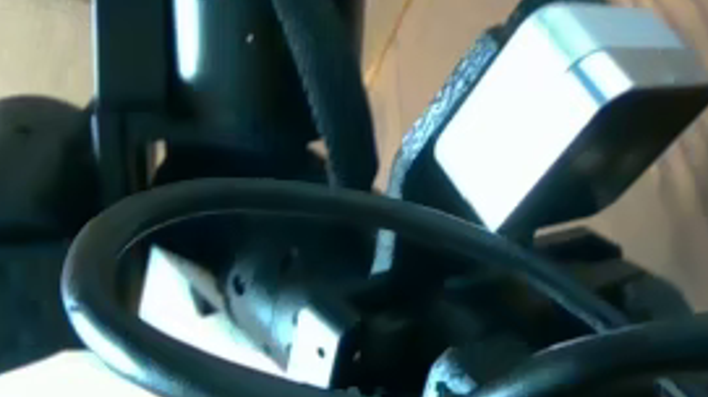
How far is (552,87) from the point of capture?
0.149m

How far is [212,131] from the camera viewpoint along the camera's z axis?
224mm

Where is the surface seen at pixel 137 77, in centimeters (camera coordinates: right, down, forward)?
(-5.6, -3.2, 22.3)

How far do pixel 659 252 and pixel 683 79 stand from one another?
0.158 meters

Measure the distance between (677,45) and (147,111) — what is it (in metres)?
0.134

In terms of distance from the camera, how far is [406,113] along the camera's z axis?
2.238ft

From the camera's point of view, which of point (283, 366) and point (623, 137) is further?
point (283, 366)

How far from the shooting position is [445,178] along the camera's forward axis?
173mm

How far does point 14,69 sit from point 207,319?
0.644 m

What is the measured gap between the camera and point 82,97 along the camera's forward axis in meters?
0.825

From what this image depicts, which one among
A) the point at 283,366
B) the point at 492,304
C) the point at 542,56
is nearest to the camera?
the point at 542,56

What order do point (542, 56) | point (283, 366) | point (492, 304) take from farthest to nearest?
point (283, 366), point (492, 304), point (542, 56)

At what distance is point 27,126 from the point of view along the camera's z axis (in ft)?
0.858

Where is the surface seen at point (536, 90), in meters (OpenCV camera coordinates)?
(0.033, -0.020, 0.152)

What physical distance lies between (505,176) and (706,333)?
7.9cm

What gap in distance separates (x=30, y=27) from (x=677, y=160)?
648 mm

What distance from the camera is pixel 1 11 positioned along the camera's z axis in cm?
77.5

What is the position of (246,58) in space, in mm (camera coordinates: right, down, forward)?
(-27, -35, 214)

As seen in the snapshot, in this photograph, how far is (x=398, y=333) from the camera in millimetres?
180

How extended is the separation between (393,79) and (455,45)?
0.497 ft

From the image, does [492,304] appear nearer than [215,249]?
Yes

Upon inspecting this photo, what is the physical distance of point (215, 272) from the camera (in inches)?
9.39
